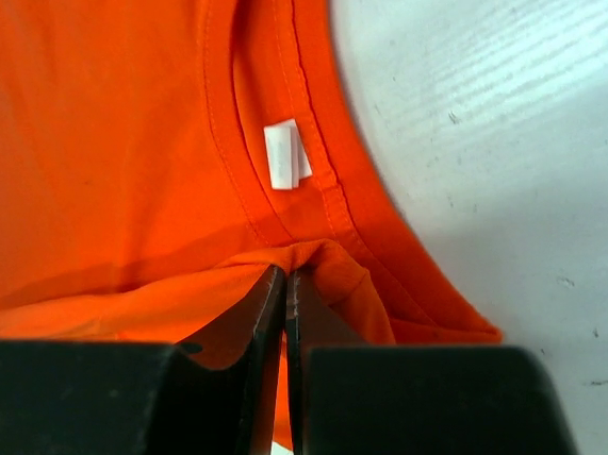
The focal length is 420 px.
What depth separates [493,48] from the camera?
0.132m

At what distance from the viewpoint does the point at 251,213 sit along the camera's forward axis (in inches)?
8.10

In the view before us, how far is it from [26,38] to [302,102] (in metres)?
0.228

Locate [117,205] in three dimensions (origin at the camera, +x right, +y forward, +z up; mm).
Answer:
(-122, 271, 14)

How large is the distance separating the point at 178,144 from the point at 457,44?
14.7cm

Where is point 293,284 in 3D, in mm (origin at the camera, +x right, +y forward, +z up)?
(-3, 122, -17)

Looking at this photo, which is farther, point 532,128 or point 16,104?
point 16,104

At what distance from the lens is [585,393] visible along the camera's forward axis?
14.3 cm

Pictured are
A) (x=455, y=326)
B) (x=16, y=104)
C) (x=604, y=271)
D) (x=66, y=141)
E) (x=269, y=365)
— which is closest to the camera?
(x=269, y=365)

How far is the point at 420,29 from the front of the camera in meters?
0.143

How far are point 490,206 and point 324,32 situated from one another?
9.1 cm

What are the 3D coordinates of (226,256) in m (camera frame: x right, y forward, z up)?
(-0.042, 0.226, -0.016)

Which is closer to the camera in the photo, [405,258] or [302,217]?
[405,258]

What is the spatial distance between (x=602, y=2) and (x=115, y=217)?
10.62 inches

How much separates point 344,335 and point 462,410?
0.054m

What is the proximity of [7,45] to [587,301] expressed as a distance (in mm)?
378

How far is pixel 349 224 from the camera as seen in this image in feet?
0.569

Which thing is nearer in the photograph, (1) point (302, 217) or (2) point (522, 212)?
(2) point (522, 212)

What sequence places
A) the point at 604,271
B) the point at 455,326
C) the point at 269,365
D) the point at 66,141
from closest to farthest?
1. the point at 269,365
2. the point at 604,271
3. the point at 455,326
4. the point at 66,141

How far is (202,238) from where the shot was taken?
233mm

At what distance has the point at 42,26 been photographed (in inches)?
10.44

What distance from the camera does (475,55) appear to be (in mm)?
136

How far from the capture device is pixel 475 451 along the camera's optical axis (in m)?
0.029
